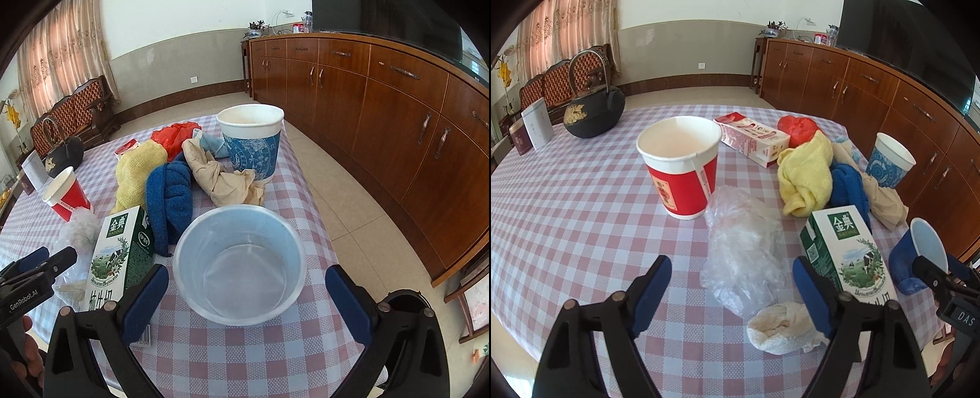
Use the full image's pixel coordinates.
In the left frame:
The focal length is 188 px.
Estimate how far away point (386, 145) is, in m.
0.620
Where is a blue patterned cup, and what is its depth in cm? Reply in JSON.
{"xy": [253, 141], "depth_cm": 17.7}
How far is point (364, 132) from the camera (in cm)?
71.9
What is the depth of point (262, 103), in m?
1.752
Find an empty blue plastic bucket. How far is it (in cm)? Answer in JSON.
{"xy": [241, 260], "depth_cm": 16.4}
